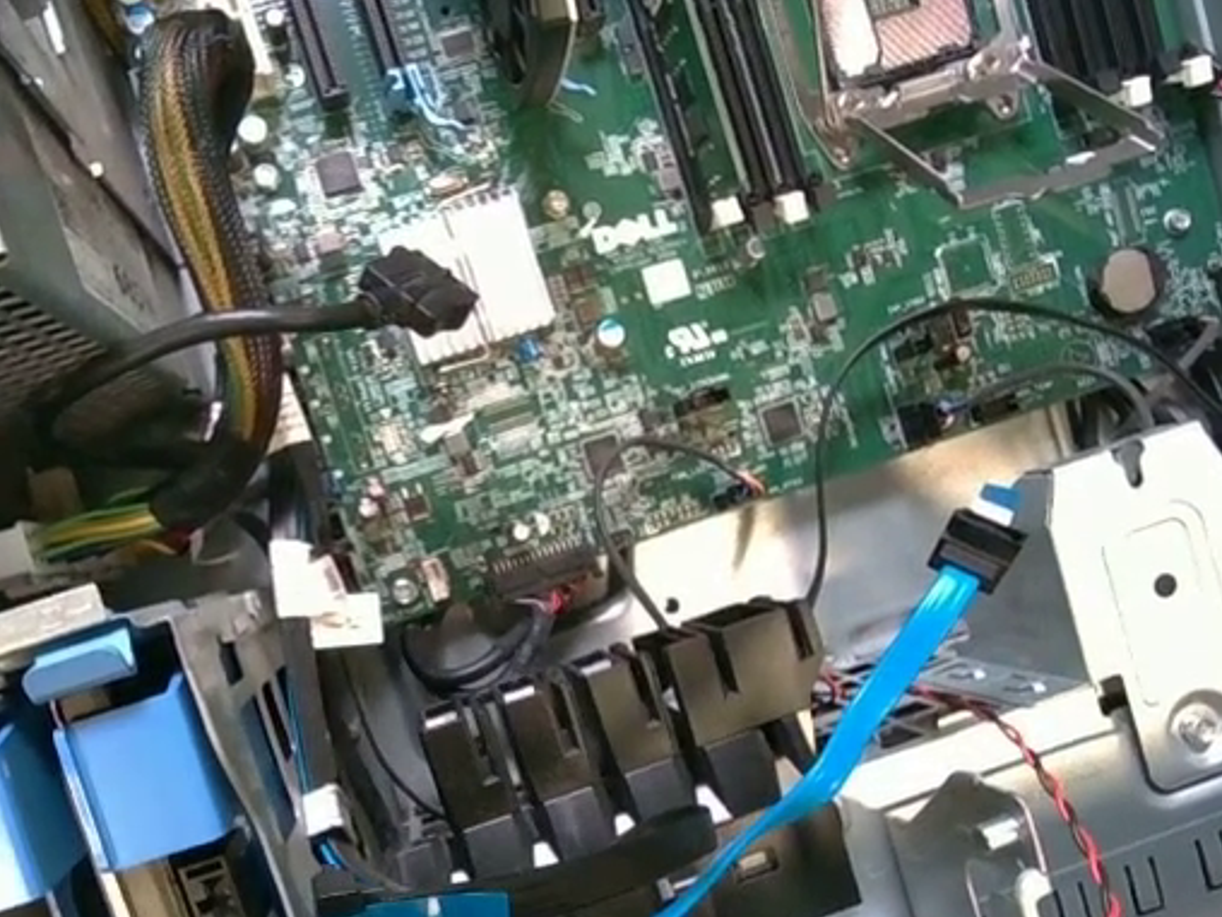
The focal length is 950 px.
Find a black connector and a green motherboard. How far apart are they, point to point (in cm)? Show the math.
Black connector: at (414, 292), depth ≈ 22.2 cm
Green motherboard: at (686, 333), depth ≈ 29.9 cm
Offset across the image ≈ 8.2 cm
Depth offset = 29.9 − 22.2 = 7.7 cm
Distance = √(offset across the image² + depth offset²) = √(8.2² + 7.7²) = 11.2 cm
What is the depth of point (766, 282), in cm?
30.1
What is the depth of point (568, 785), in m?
0.23
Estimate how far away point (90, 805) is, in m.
0.16
